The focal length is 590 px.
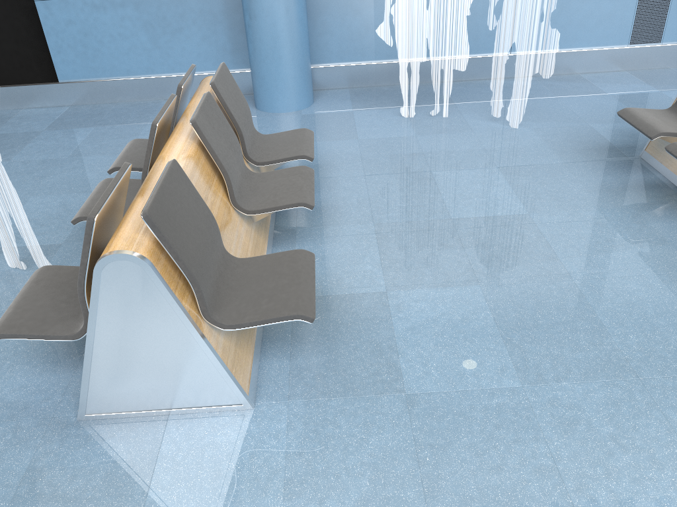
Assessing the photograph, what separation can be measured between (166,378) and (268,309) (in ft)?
1.59

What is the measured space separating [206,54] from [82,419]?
179 inches

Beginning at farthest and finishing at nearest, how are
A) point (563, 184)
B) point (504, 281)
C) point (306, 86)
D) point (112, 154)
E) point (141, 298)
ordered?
1. point (306, 86)
2. point (112, 154)
3. point (563, 184)
4. point (504, 281)
5. point (141, 298)

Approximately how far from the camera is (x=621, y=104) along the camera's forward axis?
5358 mm

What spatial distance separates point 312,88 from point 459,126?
5.18ft

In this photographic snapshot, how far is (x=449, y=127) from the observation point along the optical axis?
5084 millimetres

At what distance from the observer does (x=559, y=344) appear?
267 centimetres

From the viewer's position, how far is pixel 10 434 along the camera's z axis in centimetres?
238

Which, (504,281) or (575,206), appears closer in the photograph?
(504,281)

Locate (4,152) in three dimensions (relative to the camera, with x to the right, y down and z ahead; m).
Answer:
(-2.92, -0.88, 5.13)

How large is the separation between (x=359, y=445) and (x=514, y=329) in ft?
3.26

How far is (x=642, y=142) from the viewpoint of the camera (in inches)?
180

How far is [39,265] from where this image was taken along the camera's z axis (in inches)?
131

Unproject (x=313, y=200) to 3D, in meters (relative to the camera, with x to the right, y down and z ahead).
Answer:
(-0.14, -0.29, 3.17)

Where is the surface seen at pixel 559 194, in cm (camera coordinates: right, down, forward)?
(148, -40, 392)

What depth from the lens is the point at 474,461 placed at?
2.15m

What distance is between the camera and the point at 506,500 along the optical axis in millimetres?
2014

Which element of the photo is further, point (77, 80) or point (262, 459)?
point (77, 80)

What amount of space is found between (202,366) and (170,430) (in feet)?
1.01

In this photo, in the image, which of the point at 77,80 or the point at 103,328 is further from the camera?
the point at 77,80

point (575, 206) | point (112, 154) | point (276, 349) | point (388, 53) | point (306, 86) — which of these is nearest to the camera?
point (276, 349)

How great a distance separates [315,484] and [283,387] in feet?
1.67

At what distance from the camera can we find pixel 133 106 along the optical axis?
6085 millimetres
